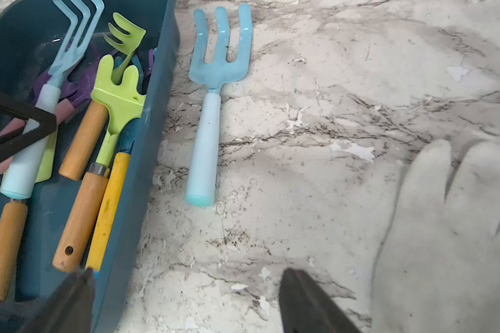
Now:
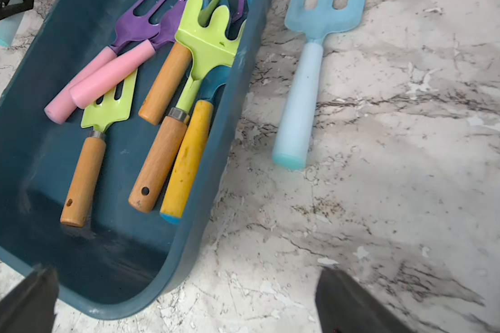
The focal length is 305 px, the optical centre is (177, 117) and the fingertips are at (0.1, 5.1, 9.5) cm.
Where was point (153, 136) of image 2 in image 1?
[75, 192]
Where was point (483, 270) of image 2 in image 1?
[352, 269]
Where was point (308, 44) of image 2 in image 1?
[208, 93]
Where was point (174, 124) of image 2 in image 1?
[94, 179]
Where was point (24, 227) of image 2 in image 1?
out of view
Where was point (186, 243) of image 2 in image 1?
[107, 294]
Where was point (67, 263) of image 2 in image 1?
out of view
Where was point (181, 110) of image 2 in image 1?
[100, 164]
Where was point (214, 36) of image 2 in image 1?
[127, 92]
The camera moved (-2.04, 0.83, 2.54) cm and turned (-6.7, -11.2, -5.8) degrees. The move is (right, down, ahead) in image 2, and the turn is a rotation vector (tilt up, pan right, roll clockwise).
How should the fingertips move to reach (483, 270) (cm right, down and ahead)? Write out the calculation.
Match in image 1: (352, 269)
Lens distortion: small
With the camera's turn undone = (352, 269) rotated by (6.7, 11.2, 5.8) degrees = (412, 265)
Shift in x = 412 - 483 = -71 px
Pixels from centre = 412 - 177 = 235 px
Depth = (focal length · move right - pixels from centre · move ahead) / shift = (305 · (-2.04) - 235 · 2.54) / (-71) = (-622.2 - 596.9) / (-71) = -1219.1 / (-71) = 17.2 cm
Right of the camera ≈ 17.4 cm
Down from the camera ≈ 8.1 cm
Offset = (right, down, depth) - fingertips = (17.4, 8.1, 17.2) - (0.1, 5.1, 9.5) = (17.3, 3.0, 7.7) cm
Between the fingers? no
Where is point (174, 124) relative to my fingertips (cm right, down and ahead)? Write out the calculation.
Match in image 1: (94, 179)
Lens distortion: small
With the camera's turn undone = (94, 179) rotated by (6.7, 11.2, 5.8) degrees = (153, 136)
Shift in x = 153 - 174 = -21 px
Pixels from centre = 153 - 177 = -24 px
Depth = (focal length · move right - pixels from centre · move ahead) / shift = (305 · (-2.04) - (-24) · 2.54) / (-21) = (-622.2 - (-60.96)) / (-21) = -561.24 / (-21) = 26.7 cm
Right of the camera = (x - centre x) · depth / focal length = (174 - 177) · 26.7 / 305 = -0.3 cm
Down from the camera = (y - centre y) · depth / focal length = (124 - 117) · 26.7 / 305 = 0.6 cm
Offset = (right, down, depth) - fingertips = (-0.3, 0.6, 26.7) - (0.1, 5.1, 9.5) = (-0.4, -4.5, 17.2) cm
Between the fingers? no
